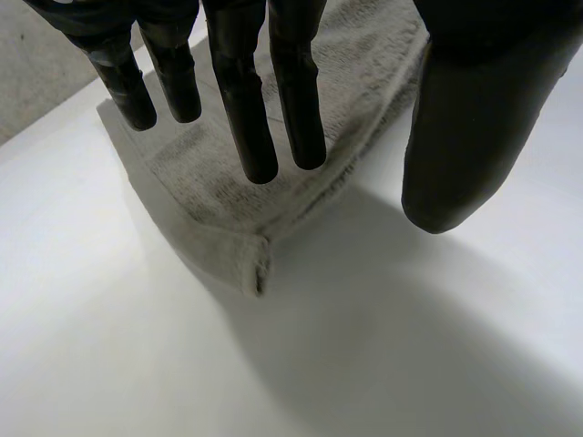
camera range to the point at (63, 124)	0.49 m
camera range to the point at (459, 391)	0.14 m
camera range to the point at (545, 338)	0.14 m
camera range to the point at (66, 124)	0.47 m
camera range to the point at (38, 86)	0.58 m
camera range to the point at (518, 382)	0.13 m
